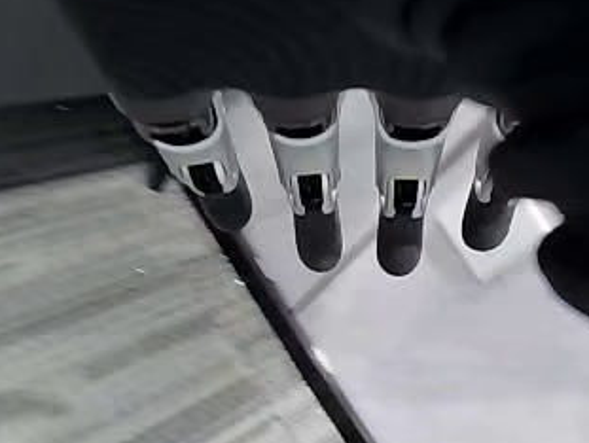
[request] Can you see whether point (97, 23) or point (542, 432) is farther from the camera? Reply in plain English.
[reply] Looks like point (542, 432).
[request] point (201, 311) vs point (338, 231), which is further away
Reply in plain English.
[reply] Farther: point (201, 311)
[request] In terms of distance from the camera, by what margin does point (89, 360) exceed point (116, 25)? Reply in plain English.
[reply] 57.7 cm farther.
